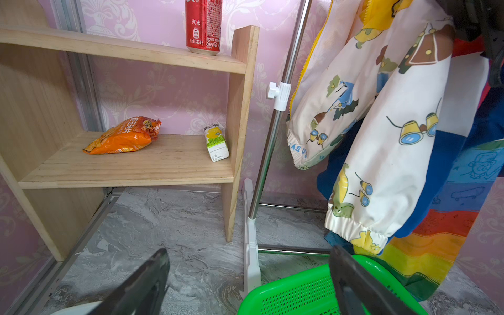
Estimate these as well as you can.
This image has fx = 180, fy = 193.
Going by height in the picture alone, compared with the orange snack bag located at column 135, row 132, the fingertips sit lower.
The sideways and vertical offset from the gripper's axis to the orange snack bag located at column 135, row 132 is 9.9 inches left and 1.8 inches down.
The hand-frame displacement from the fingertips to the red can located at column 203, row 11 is 3.1 inches left, 6.2 inches up and 12.2 inches forward.
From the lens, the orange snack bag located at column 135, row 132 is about 15.2 inches away.
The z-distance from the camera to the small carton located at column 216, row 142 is 16.3 inches.
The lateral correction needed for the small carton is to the left.
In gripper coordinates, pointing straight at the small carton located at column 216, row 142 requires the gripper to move down.
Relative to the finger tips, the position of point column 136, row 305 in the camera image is lower.
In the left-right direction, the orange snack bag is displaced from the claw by 9.9 inches left.
